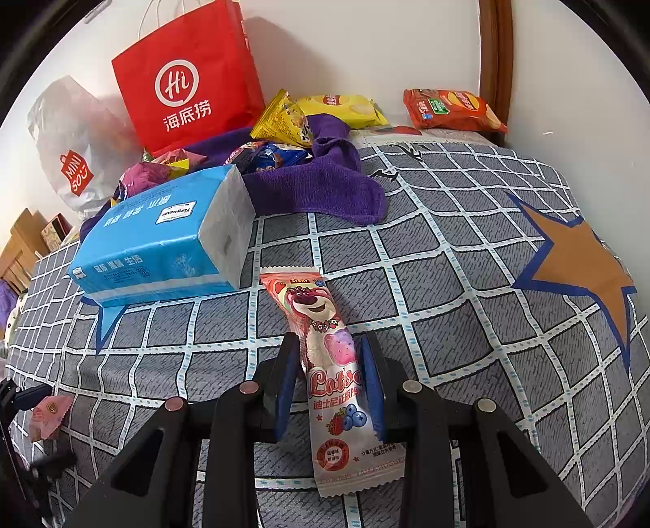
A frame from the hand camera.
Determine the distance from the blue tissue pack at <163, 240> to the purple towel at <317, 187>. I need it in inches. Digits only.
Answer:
4.7
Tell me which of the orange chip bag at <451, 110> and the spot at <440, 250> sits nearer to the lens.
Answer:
spot at <440, 250>
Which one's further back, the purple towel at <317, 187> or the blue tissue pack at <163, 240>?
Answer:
purple towel
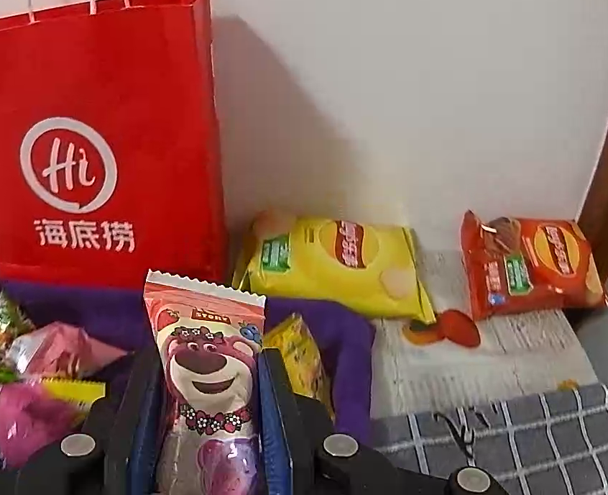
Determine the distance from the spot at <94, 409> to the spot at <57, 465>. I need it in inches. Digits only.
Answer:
0.8
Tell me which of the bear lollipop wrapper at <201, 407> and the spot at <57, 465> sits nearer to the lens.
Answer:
spot at <57, 465>
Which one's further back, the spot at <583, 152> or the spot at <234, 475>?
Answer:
spot at <583, 152>
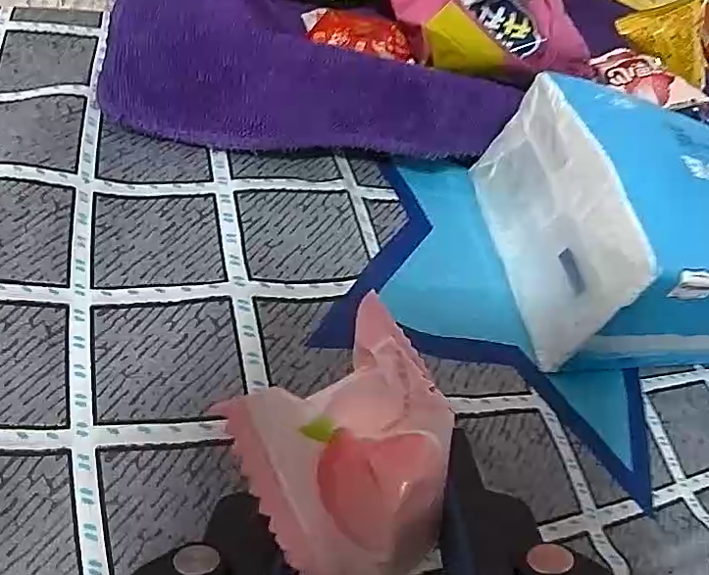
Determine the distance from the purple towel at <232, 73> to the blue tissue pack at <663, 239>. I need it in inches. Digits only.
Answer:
5.2
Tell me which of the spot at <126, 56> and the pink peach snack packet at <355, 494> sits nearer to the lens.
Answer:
pink peach snack packet at <355, 494>
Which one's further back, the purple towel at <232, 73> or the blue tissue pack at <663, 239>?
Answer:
purple towel
